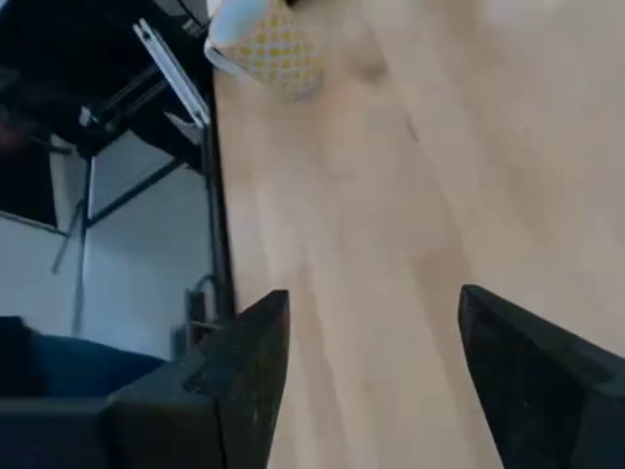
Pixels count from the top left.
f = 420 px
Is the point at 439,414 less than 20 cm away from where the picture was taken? No.
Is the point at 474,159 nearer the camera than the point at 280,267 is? Yes.
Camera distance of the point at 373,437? 32.0 cm.
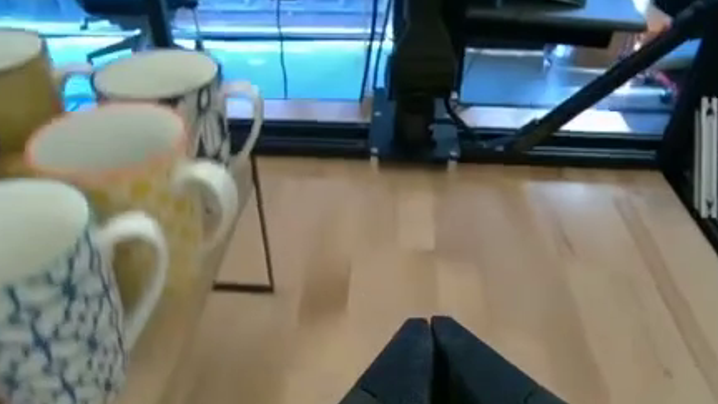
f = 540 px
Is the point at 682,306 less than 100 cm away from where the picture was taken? Yes.
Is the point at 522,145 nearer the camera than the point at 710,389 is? No.
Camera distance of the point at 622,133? 79.1 cm.
